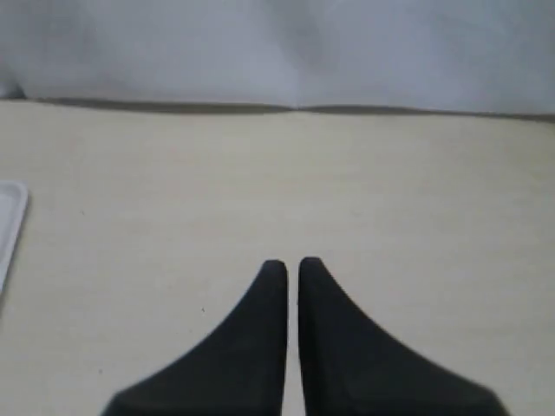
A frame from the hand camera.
Input: Which is the more faraway one, the point at (405,317) or the point at (480,218)?
Output: The point at (480,218).
Input: Taking the point at (215,14) as the closer one, how much farther is the point at (286,94) (inches)?
Output: 3.9 inches.
Input: The point at (68,290) or the point at (235,321), farther from camera?
Output: The point at (68,290).
Input: How far does the camera sit from the point at (158,266) (inches)?
Output: 18.6 inches.
